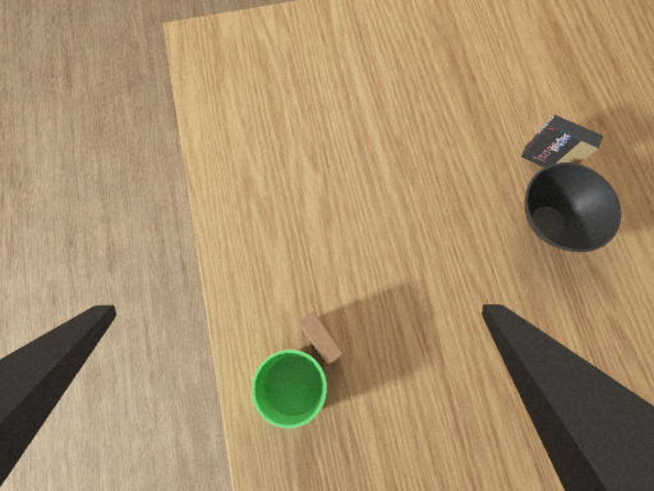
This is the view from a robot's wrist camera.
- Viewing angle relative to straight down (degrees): 16
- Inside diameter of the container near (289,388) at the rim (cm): 5.2
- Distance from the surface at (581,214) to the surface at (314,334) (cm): 27.8
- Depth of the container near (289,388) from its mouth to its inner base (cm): 5.3
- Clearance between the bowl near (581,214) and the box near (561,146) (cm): 1.3
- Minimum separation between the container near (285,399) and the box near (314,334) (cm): 0.5
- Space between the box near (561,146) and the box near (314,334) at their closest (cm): 26.6
